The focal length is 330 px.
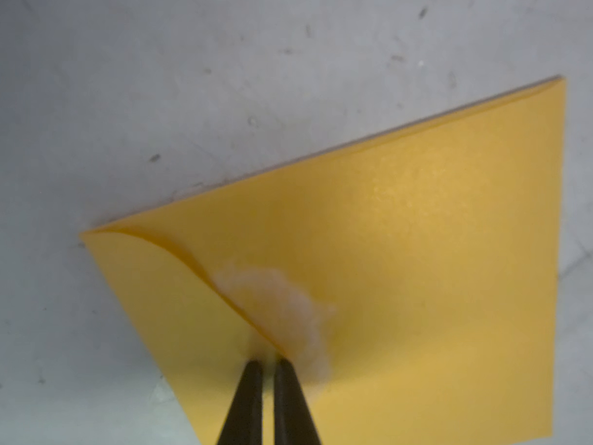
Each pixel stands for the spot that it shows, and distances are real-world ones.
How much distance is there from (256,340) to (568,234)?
0.274ft

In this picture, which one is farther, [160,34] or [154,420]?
[154,420]

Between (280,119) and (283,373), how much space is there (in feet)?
0.20

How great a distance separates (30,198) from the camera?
0.231 feet

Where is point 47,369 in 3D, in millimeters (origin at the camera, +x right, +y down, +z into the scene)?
(-72, 39, 93)

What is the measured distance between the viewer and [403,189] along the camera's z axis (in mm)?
77

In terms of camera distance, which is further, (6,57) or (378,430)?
(378,430)

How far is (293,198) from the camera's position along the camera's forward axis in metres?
0.08

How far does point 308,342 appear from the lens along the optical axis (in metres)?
0.10

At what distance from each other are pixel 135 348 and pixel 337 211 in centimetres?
6.7

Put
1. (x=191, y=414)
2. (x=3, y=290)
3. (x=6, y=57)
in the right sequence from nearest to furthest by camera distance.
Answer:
(x=6, y=57), (x=3, y=290), (x=191, y=414)

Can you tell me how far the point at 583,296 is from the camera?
0.318 ft

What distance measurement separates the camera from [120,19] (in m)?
0.06

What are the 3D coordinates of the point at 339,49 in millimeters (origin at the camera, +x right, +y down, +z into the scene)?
(8, -32, 63)

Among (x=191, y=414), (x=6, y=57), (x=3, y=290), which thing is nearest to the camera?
(x=6, y=57)

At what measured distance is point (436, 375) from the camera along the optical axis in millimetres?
105

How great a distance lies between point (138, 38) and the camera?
0.06m

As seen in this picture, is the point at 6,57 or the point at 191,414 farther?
the point at 191,414

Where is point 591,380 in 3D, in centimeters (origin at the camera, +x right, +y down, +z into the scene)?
(9.0, 4.5, 11.2)

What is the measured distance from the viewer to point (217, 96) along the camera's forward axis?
6.5 centimetres

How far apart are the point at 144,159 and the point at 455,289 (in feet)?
0.27

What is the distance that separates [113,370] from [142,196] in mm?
54

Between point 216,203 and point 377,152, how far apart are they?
1.48 inches
